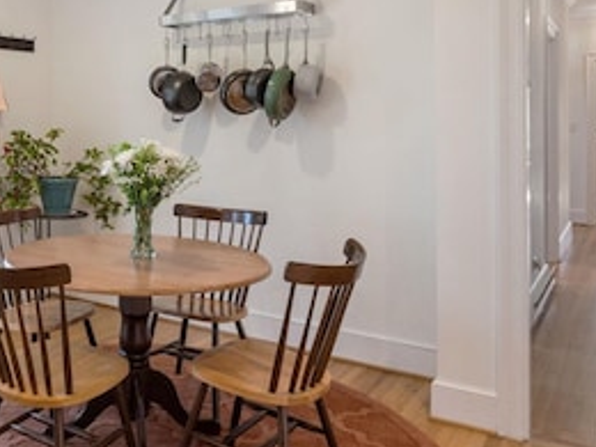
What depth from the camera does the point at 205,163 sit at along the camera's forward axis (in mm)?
4371

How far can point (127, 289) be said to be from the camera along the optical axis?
231 centimetres

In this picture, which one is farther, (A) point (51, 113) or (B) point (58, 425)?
(A) point (51, 113)

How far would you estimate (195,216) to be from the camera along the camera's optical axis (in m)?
3.58

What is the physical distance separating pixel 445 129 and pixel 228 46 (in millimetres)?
1585

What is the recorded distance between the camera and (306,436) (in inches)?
122

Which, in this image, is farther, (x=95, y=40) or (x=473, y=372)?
(x=95, y=40)

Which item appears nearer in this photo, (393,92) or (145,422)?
(145,422)

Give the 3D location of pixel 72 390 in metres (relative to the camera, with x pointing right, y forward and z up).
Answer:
(-0.76, 2.21, -0.56)

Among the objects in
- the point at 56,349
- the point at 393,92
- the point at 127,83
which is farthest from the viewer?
the point at 127,83

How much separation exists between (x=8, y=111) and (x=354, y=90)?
2.42m

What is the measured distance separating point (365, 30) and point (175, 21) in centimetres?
120

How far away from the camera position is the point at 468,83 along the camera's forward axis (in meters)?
3.21

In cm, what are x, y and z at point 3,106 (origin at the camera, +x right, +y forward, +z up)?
(-201, 424, 80)

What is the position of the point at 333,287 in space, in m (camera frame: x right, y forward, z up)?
(0.09, 2.35, -0.20)

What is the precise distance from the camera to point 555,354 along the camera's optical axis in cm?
456

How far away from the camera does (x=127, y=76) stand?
455 cm

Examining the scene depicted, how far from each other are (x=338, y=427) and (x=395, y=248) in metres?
1.12

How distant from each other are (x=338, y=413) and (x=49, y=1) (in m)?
3.55

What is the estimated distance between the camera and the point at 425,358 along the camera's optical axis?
156 inches

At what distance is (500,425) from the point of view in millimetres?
3340

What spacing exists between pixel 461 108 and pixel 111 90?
250cm

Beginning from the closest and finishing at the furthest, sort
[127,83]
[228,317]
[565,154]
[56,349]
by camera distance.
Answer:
[56,349], [228,317], [127,83], [565,154]
